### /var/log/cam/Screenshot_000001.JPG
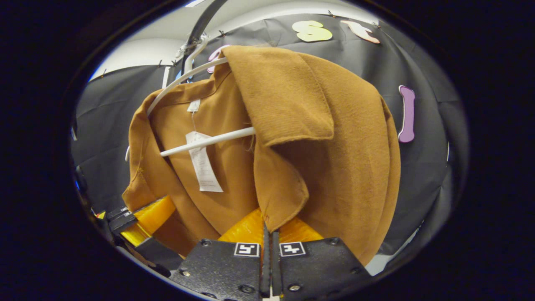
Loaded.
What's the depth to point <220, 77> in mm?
129 millimeters
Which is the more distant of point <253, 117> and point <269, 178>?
point <269, 178>
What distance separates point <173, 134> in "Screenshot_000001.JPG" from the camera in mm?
156 millimeters
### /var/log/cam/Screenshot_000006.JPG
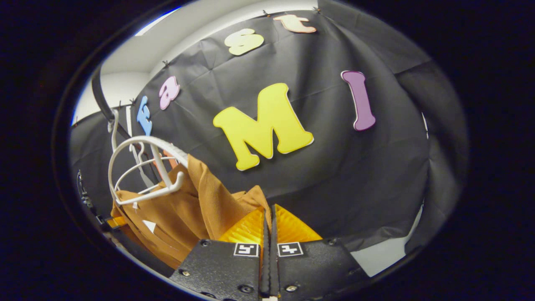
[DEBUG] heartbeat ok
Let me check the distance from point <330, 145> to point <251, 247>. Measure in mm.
508 millimeters
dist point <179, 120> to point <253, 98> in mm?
463 millimeters
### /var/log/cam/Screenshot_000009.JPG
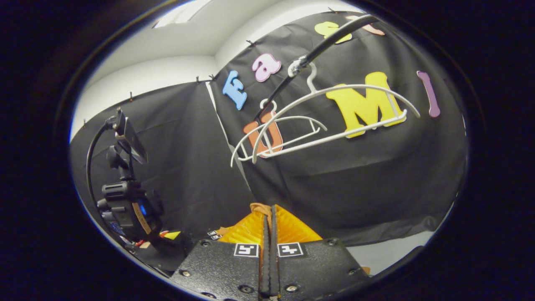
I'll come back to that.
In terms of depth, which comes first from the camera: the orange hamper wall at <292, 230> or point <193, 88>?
the orange hamper wall at <292, 230>
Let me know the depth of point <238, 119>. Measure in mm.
1022 millimeters
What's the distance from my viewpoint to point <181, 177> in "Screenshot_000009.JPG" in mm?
962 millimeters
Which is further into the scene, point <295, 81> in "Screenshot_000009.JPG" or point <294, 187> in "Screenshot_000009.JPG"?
point <294, 187> in "Screenshot_000009.JPG"
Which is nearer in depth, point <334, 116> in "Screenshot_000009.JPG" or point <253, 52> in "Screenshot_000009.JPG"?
point <334, 116> in "Screenshot_000009.JPG"
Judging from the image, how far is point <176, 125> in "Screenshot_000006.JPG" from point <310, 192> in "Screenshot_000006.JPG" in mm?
814 millimeters
